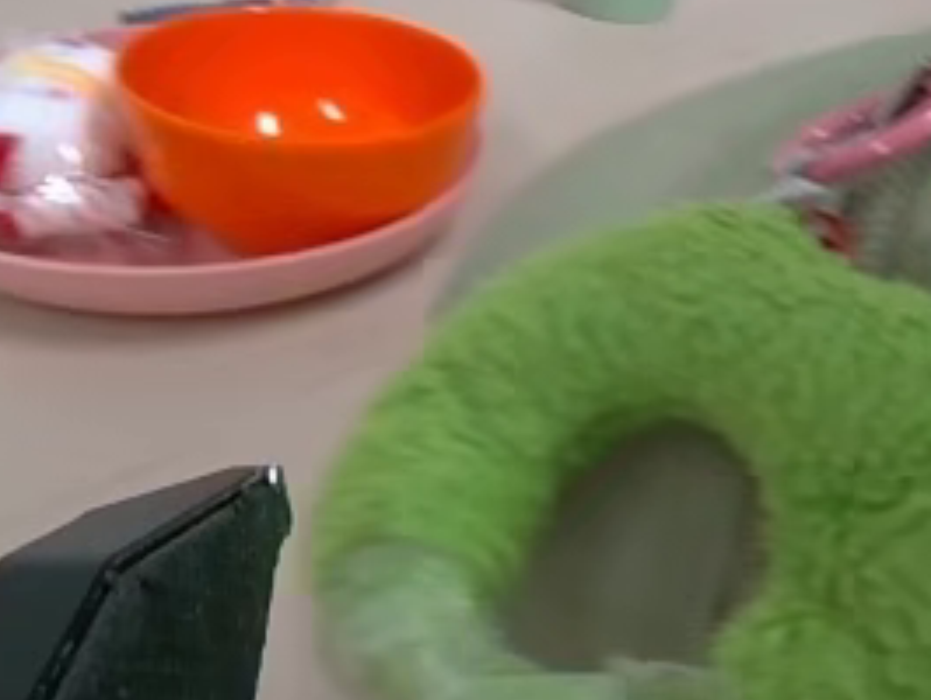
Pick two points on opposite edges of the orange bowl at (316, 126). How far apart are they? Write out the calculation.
True size ≈ 9.7 cm
Endpoints: (139, 140), (474, 114)
Apparent size = sqrt((474 - 139)^2 + (140 - 114)^2) = 336 px
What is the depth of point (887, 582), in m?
0.104
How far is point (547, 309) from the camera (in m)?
0.124
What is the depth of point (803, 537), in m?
0.108
